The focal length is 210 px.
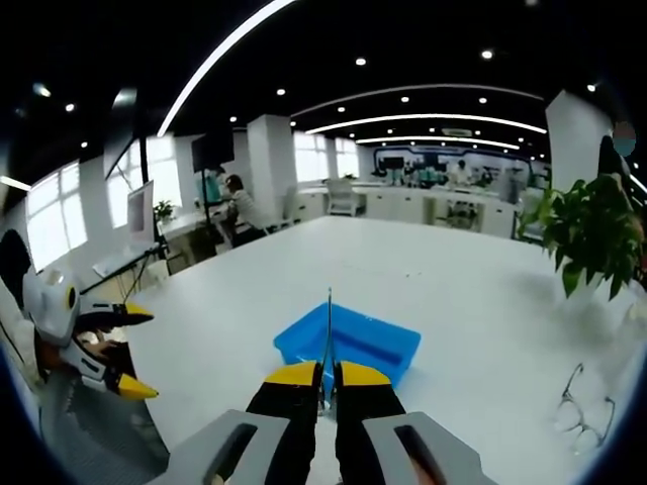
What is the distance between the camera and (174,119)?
2.67 m

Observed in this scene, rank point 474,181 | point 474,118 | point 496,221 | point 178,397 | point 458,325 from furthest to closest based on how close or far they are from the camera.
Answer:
point 474,181 → point 474,118 → point 496,221 → point 458,325 → point 178,397

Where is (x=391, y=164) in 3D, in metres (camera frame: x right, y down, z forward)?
(1.773, -2.569, 5.150)

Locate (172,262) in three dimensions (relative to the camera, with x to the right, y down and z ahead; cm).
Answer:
(-270.5, 4.5, 307.2)

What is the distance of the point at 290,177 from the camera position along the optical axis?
4.41 m

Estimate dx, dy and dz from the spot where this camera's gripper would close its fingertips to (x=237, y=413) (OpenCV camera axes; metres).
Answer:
(-0.033, -0.012, -0.074)

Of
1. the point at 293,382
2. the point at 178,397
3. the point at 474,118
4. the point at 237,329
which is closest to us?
the point at 293,382

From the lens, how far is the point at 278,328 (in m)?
0.37

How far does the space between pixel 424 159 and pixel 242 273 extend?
585.0 centimetres

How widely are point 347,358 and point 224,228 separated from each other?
223.1cm

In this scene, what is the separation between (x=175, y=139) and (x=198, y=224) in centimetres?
313.3

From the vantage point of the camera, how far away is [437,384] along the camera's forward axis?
0.22 m

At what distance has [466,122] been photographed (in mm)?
3613

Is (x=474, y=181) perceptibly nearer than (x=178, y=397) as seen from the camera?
No

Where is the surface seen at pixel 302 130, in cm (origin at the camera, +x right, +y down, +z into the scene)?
(-63.6, -356.7, 512.2)

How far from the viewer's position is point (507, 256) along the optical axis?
1.809ft

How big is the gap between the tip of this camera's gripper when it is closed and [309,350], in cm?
20.3

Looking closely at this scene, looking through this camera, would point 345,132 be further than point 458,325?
Yes

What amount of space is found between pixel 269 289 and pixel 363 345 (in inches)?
11.15

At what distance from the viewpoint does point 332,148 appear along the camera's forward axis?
5728 mm

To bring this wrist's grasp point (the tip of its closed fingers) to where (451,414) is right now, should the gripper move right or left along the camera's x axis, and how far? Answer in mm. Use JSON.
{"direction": "right", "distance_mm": 147}

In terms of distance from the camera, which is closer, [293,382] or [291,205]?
[293,382]

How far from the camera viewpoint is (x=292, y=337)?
292mm

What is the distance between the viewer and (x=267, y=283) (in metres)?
0.54

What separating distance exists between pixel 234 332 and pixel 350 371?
333 mm

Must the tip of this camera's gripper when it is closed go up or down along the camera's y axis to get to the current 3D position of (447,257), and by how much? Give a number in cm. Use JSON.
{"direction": "up", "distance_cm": 7.0}

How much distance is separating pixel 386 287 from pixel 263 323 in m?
0.28
